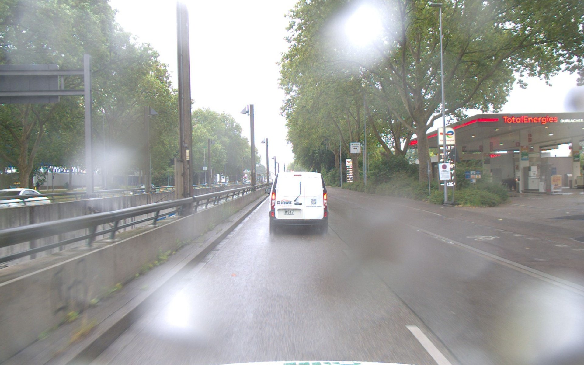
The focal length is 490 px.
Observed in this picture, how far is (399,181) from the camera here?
39028mm

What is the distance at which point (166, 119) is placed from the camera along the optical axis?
231ft

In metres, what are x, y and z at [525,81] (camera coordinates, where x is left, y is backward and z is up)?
(-18.19, -39.03, 7.46)

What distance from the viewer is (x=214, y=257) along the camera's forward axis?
10.2 meters

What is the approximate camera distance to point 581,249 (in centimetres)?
1064

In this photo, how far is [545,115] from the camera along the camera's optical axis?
119 ft

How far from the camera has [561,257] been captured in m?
9.77

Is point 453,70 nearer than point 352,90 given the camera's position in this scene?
Yes

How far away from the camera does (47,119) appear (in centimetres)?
4637

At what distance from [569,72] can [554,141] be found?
28.8m

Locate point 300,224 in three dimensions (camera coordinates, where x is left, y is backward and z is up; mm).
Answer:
(-102, -13578, -1176)

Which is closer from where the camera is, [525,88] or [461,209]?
[461,209]

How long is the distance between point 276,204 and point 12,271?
951 cm

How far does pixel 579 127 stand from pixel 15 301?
44427mm

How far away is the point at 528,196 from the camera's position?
111 feet

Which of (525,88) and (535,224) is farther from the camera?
(525,88)

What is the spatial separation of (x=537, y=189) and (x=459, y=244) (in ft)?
96.6

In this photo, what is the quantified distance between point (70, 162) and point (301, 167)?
240 ft

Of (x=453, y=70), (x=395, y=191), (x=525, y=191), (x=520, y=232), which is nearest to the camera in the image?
(x=520, y=232)

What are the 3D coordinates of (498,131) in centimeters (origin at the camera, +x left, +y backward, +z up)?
(-1738, -4218, 392)

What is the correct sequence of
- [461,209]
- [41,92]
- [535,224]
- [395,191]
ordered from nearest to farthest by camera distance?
[535,224] < [461,209] < [41,92] < [395,191]

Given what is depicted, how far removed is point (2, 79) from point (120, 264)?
77.9ft

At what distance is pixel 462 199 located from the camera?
82.5ft
